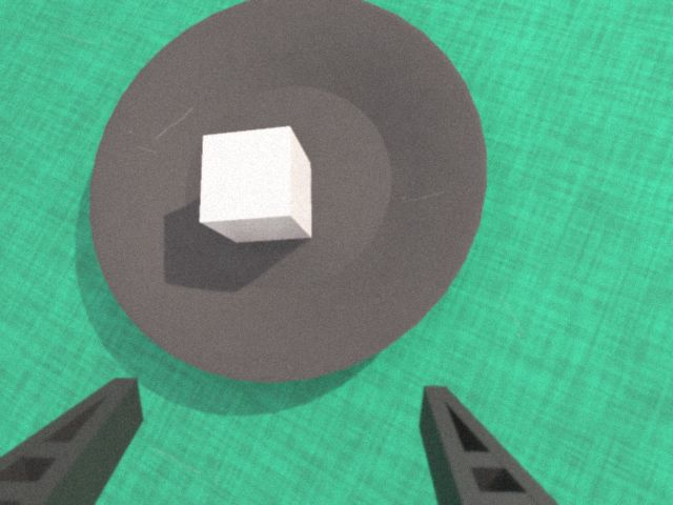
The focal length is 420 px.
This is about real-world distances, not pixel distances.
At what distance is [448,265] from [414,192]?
0.128ft

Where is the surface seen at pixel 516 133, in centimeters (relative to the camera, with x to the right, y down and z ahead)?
(8.3, -5.5, 19.3)

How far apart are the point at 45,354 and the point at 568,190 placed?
260mm

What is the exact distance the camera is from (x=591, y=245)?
0.585ft

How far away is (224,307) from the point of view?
18.9 centimetres

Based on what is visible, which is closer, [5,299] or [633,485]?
[633,485]

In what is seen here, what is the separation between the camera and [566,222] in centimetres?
18.2

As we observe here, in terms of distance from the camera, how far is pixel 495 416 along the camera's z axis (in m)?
0.171

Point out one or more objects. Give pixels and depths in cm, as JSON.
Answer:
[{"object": "block", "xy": [256, 185], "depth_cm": 16.4}, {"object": "plate", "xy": [365, 184], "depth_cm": 19.6}]

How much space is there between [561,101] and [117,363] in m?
0.242

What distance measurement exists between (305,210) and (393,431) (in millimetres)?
101

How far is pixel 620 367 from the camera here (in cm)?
16.8

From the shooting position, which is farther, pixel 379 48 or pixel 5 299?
pixel 5 299

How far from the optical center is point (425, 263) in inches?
6.77

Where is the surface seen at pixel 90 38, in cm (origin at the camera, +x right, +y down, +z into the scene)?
(-14.3, -12.5, 24.5)

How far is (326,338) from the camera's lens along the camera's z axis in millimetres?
173

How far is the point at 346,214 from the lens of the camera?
0.638 ft
